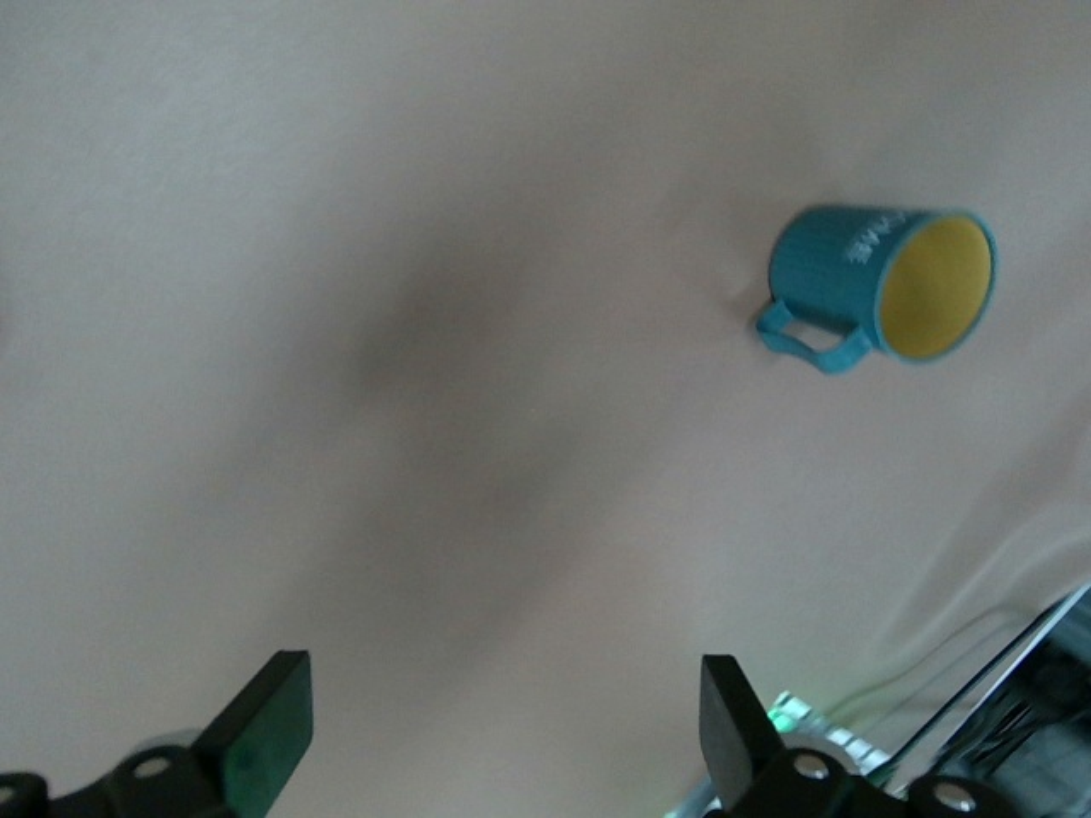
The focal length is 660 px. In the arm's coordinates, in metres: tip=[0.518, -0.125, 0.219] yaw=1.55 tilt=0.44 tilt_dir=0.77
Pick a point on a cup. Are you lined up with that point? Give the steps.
Cup: at (926, 256)
Where the gripper would land: (400, 387)
Gap right in the picture ≈ 0.287 m
Gap up in the picture ≈ 0.059 m
Picture right, in the arm's axes = (cos(yaw), sin(yaw)) = (cos(1.55), sin(1.55)) = (0.021, 1.000)
Picture up, in the arm's axes = (-sin(yaw), cos(yaw)) = (-1.000, 0.021)
Move = gap right × picture right + gap up × picture up = 0.287 × (0.021, 1.000) + 0.059 × (-1.000, 0.021) = (-0.053, 0.288) m
New position = tip + move = (0.518, -0.125) + (-0.053, 0.288) = (0.465, 0.163) m
Length of the move = √((-0.053)² + 0.288²) = 0.293 m
Lined up (within 0.02 m)? 0.293 ≥ 0.02, so no
